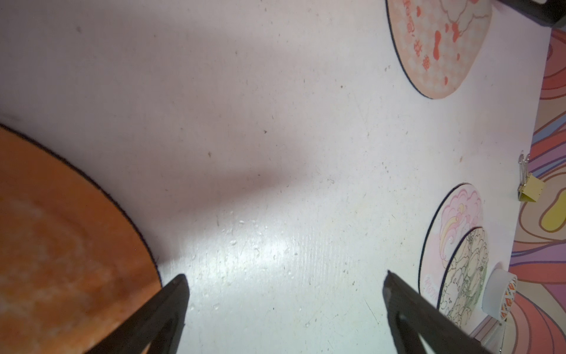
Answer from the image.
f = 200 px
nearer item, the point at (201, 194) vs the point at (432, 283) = The point at (201, 194).
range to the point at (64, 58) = 3.1 inches.
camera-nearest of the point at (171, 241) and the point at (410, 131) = The point at (171, 241).
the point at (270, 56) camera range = 4.7 inches.
